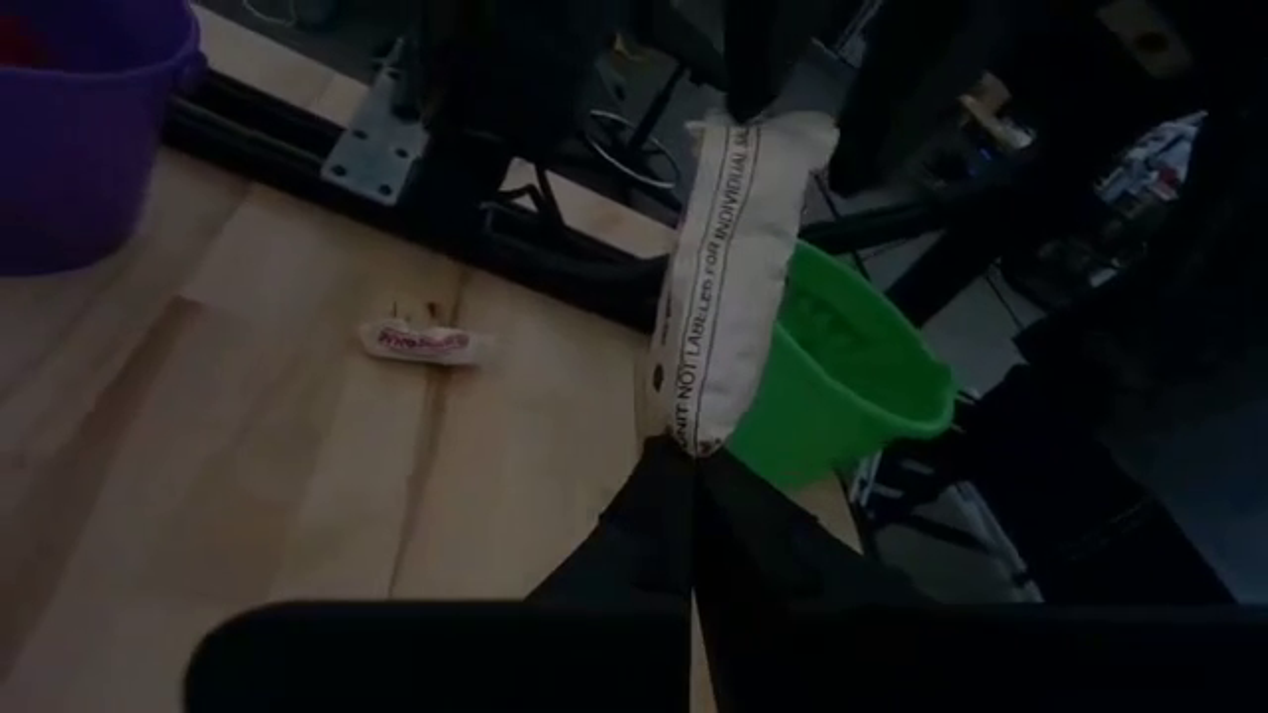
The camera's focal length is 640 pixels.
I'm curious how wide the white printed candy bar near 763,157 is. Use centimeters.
1.9 centimeters.
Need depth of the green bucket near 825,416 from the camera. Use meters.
0.366 meters.
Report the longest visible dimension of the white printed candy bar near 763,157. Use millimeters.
55 millimeters.
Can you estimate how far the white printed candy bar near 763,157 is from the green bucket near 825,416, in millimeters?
282 millimeters.
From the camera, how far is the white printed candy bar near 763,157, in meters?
0.106 meters.
